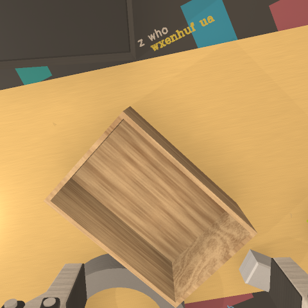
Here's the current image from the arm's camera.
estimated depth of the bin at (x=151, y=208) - 24.6 cm
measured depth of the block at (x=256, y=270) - 23.7 cm
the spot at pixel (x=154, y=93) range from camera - 22.8 cm
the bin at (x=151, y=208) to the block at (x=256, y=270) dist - 9.8 cm
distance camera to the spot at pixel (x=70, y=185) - 23.0 cm
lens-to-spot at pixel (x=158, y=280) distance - 21.5 cm
